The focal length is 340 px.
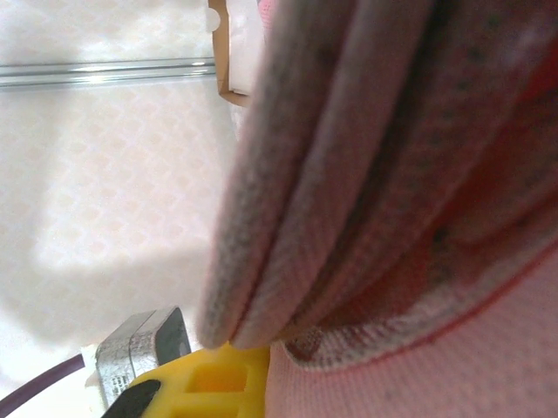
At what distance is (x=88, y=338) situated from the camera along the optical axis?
0.627 meters

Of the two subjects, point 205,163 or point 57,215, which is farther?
point 205,163

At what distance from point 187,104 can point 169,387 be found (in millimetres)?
768

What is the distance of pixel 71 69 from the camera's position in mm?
654

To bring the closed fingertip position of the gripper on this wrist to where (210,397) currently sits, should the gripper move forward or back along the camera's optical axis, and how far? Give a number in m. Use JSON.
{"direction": "back", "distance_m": 0.035}

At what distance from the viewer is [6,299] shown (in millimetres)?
592

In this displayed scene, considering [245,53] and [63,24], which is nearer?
[245,53]

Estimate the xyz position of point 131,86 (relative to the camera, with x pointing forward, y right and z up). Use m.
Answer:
(0.718, -0.311, 0.264)

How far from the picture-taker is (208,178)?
0.752 m

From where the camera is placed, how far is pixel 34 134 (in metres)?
0.643

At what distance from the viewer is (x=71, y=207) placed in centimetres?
64.8

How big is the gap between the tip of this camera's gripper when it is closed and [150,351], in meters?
0.063

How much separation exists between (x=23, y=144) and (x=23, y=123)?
0.139ft

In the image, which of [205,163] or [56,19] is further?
[205,163]

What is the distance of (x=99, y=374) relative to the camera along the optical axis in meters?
0.127

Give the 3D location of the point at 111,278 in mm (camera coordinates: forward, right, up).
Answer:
(655, -322, -128)

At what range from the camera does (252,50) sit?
16.83 inches

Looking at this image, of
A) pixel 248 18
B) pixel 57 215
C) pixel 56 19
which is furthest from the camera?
pixel 57 215

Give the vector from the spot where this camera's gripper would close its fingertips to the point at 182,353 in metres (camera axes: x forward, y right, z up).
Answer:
(0.068, -0.046, -0.031)

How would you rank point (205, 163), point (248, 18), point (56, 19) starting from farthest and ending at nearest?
point (205, 163)
point (56, 19)
point (248, 18)

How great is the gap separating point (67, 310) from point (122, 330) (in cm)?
59.3

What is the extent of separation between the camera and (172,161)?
728 millimetres

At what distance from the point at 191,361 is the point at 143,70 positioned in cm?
76.7

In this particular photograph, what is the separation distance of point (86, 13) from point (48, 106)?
0.217 metres

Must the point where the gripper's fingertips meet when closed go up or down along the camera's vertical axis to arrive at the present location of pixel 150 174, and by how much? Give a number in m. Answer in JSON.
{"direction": "up", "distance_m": 0.113}

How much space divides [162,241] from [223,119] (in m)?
0.305

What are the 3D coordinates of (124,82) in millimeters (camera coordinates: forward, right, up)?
(709, -322, 270)
